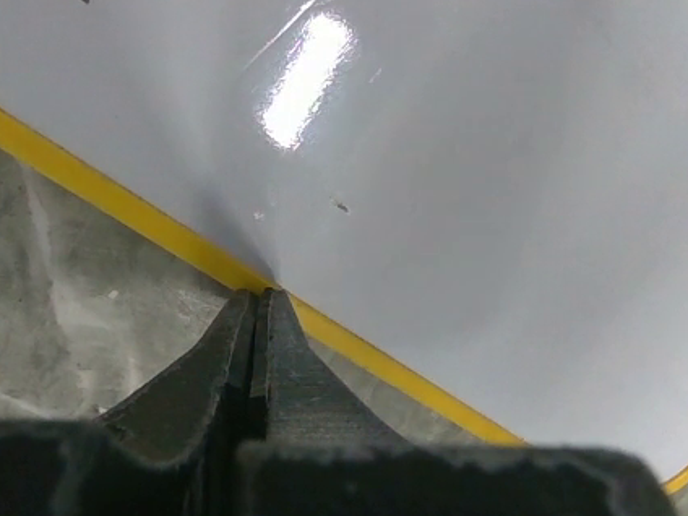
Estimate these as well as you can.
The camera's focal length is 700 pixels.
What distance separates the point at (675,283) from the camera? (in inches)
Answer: 7.6 in
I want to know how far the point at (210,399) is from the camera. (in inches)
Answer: 3.4 in
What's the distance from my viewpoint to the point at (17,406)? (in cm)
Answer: 15.2 cm
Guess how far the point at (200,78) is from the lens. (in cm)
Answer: 12.4 cm
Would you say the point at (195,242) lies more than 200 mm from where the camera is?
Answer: no
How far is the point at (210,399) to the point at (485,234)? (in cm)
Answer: 9.5 cm
